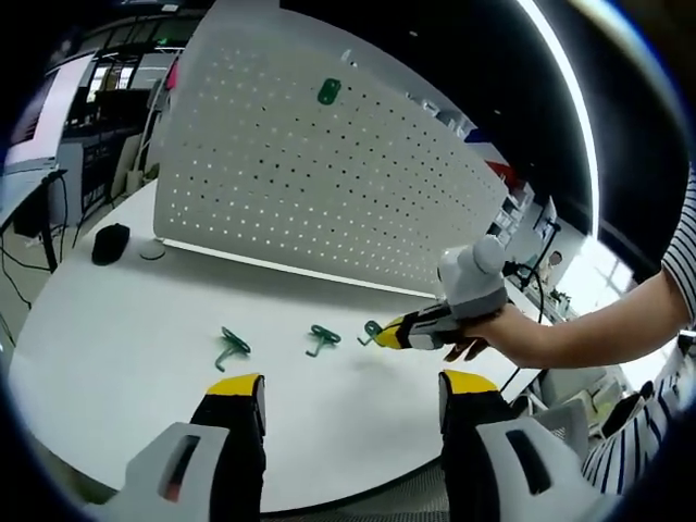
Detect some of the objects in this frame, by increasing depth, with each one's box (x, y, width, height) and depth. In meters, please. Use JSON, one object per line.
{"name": "green hook", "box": [215, 326, 36, 46], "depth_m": 0.235}
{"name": "green hook", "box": [318, 78, 23, 27], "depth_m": 0.266}
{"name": "white pegboard", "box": [154, 30, 353, 261], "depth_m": 0.296}
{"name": "green hook", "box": [306, 325, 35, 33], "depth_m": 0.316}
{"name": "green hook", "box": [358, 320, 25, 26], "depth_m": 0.321}

